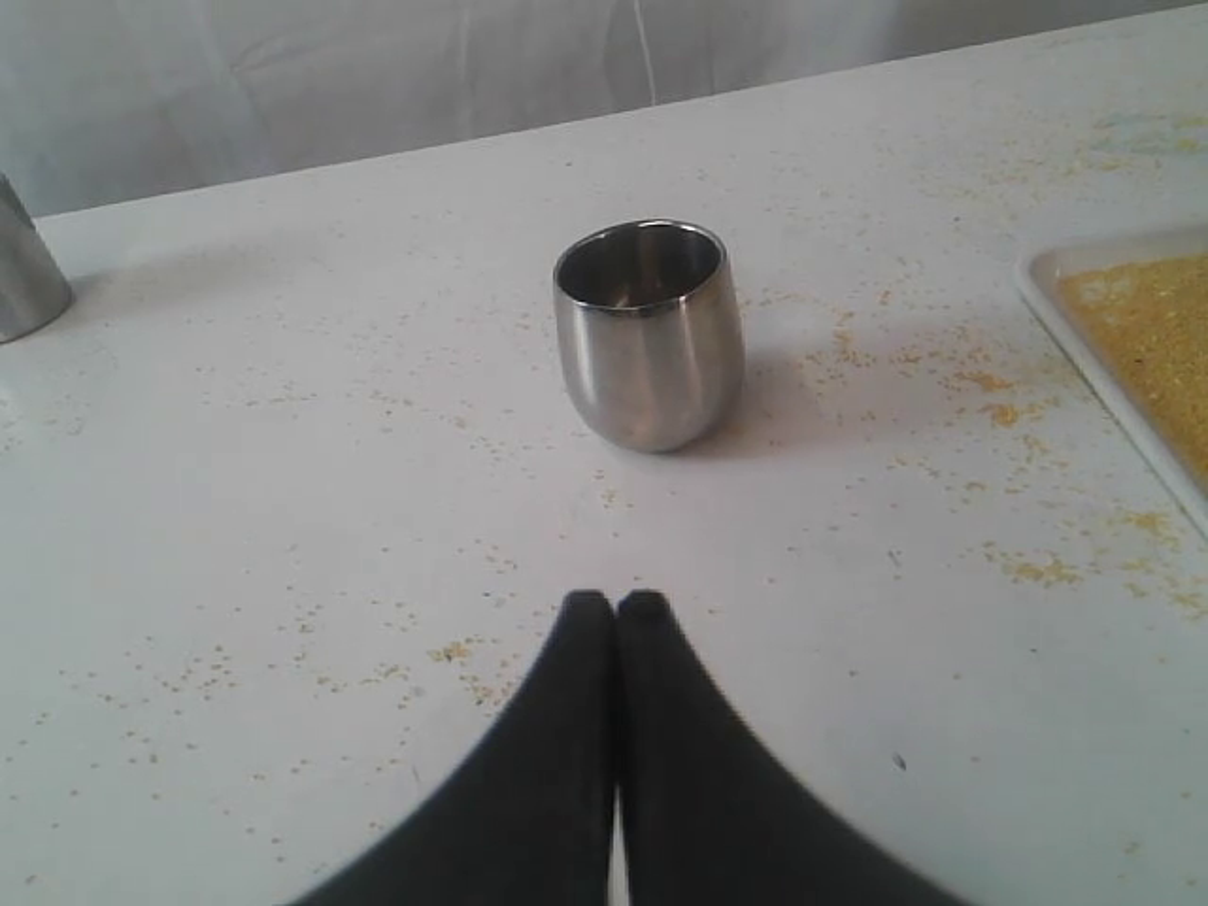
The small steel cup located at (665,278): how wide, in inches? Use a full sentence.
A gripper closing on the small steel cup located at (665,278) needs an opening of about 2.7 in.

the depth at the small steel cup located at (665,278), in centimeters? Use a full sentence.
From the lens, the small steel cup located at (665,278) is about 38.6 cm away.

